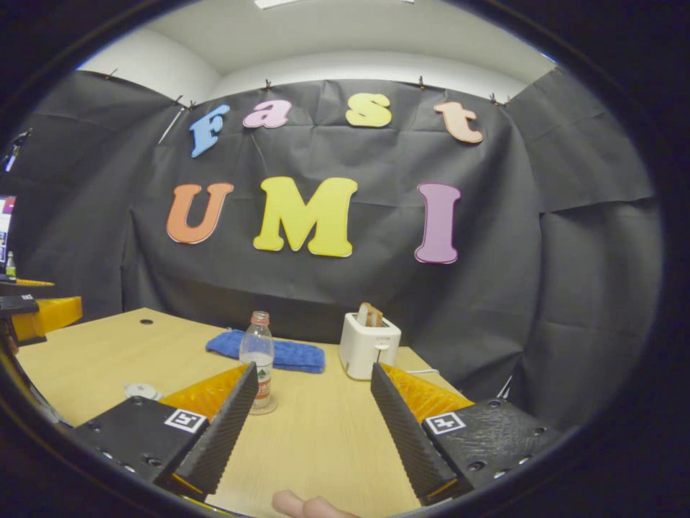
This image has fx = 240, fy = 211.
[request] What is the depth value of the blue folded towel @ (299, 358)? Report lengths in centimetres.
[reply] Looks like 56.0 cm.
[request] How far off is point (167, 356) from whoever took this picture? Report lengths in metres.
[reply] Point (167, 356) sits about 0.420 m away.
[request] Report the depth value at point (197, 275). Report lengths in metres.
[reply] Somewhere near 0.795 m.
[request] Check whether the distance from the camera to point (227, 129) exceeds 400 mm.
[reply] yes
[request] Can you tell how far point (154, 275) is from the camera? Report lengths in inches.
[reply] Maybe 32.7 in.
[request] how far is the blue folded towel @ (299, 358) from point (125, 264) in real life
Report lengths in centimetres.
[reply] My estimate is 111.3 cm.
